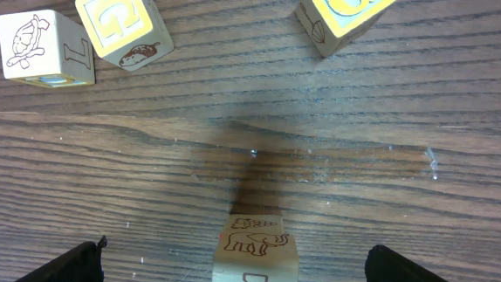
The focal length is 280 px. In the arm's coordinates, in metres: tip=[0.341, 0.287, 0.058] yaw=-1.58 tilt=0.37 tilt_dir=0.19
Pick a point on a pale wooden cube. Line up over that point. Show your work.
Pale wooden cube: at (256, 266)
Where the gripper would land: (241, 255)
Gap right in the image ≈ 0.006 m
Gap up in the image ≈ -0.002 m
Image right, in the arm's axes = (cos(yaw), sin(yaw)) = (cos(-1.58), sin(-1.58)) = (-0.009, -1.000)
Image up, in the arm's axes = (-sin(yaw), cos(yaw)) = (1.000, -0.009)
Move = gap right × image right + gap up × image up = 0.006 × (-0.009, -1.000) + (-0.002) × (1.000, -0.009) = (-0.002, -0.006) m
New position = tip + move = (0.341, 0.287) + (-0.002, -0.006) = (0.339, 0.281) m
Distance to move = √((-0.002)² + (-0.006)²) = 0.006 m
Lined up before moving (within 0.02 m)? 0.006 < 0.02, so yes
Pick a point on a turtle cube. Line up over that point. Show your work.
Turtle cube: at (46, 47)
Where the gripper would land: (241, 255)
Gap right in the image ≈ -0.097 m
Gap up in the image ≈ 0.084 m
Image right, in the arm's axes = (cos(yaw), sin(yaw)) = (cos(-1.58), sin(-1.58)) = (-0.009, -1.000)
Image up, in the arm's axes = (-sin(yaw), cos(yaw)) = (1.000, -0.009)
Move = gap right × image right + gap up × image up = -0.097 × (-0.009, -1.000) + 0.084 × (1.000, -0.009) = (0.085, 0.096) m
New position = tip + move = (0.341, 0.287) + (0.085, 0.096) = (0.426, 0.383) m
Distance to move = √(0.085² + 0.096²) = 0.128 m
Lined up before moving (within 0.02 m)? 0.128 ≥ 0.02, so no
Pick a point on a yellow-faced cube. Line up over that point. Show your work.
Yellow-faced cube: at (337, 20)
Where the gripper would land: (241, 255)
Gap right in the image ≈ 0.038 m
Gap up in the image ≈ 0.091 m
Image right, in the arm's axes = (cos(yaw), sin(yaw)) = (cos(-1.58), sin(-1.58)) = (-0.009, -1.000)
Image up, in the arm's axes = (-sin(yaw), cos(yaw)) = (1.000, -0.009)
Move = gap right × image right + gap up × image up = 0.038 × (-0.009, -1.000) + 0.091 × (1.000, -0.009) = (0.091, -0.039) m
New position = tip + move = (0.341, 0.287) + (0.091, -0.039) = (0.432, 0.248) m
Distance to move = √(0.091² + (-0.039)²) = 0.099 m
Lined up before moving (within 0.02 m)? 0.099 ≥ 0.02, so no
